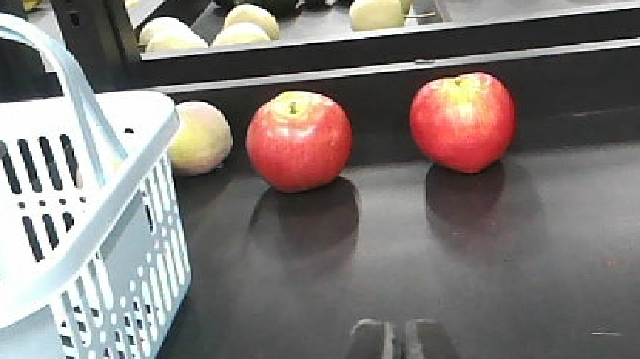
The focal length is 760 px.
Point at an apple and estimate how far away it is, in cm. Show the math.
Location: (299, 134)
Edges: (245, 141), (350, 141)
Apparent size = 350 - 245 = 105 px
Physical size ≈ 9.7 cm
Distance = focal length × physical size / apparent size = 760 × 9.7 / 105 = 70.2 cm
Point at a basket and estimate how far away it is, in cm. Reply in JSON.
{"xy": [50, 273], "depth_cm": 35.7}
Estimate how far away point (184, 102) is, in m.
0.824
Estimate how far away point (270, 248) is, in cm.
64.6
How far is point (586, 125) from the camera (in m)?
0.793
